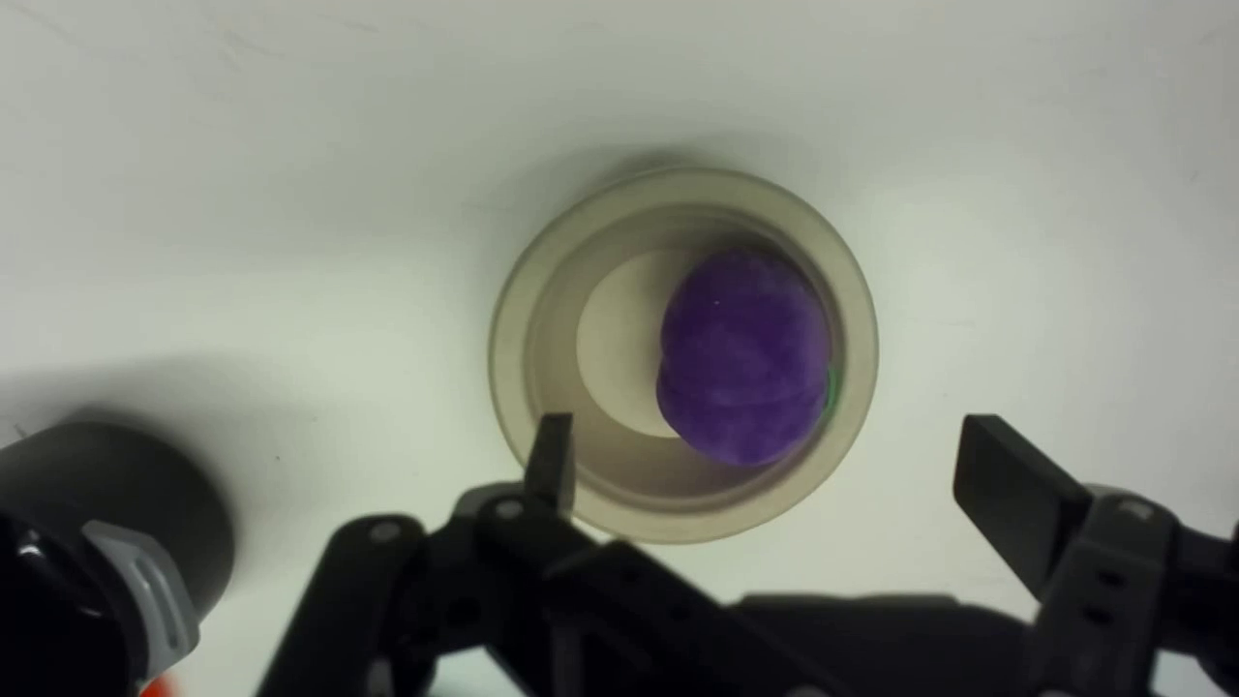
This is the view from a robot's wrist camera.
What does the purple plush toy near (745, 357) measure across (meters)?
0.064 meters.

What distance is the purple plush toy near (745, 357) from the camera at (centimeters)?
25.8 centimeters.

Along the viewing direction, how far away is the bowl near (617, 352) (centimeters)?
31.8 centimeters.

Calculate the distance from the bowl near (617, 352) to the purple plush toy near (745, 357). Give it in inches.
3.0 inches.

